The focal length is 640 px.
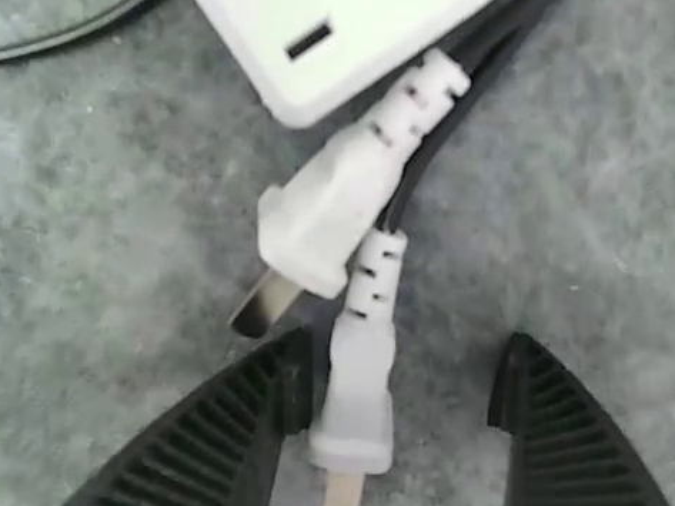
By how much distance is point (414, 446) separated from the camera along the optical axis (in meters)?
0.125

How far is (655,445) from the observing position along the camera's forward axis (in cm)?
11.9

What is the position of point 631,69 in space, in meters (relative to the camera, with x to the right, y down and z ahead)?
(0.048, -0.030, 0.103)

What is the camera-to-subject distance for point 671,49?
0.102m

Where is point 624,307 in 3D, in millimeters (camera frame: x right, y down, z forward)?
(51, 10, 113)

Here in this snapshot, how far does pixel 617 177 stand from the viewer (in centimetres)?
10.8

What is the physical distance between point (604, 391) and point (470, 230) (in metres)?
0.040

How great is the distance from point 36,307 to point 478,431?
0.087 m

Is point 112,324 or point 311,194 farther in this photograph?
point 112,324

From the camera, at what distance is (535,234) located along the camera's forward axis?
11.1 cm

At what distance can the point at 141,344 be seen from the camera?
12.3cm

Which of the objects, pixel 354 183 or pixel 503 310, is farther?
pixel 503 310

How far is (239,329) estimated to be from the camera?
4.34 inches

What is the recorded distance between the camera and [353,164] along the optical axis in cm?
9.4

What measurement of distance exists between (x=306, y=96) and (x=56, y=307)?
0.068m

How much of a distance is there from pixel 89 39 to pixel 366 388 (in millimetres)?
75

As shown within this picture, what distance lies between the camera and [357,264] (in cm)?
11.0

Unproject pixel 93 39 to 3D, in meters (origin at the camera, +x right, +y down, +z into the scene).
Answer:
(-0.040, -0.036, 0.109)

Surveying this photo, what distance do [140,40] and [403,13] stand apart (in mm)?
48
